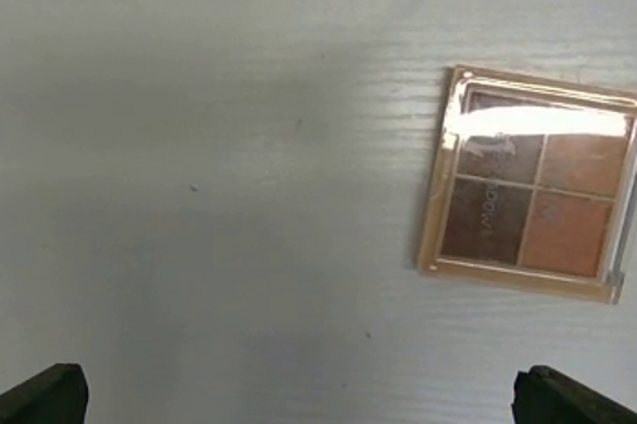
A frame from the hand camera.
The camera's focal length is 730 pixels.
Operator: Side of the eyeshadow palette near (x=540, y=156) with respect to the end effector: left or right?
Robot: right
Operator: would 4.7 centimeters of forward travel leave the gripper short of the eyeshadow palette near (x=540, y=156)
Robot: yes
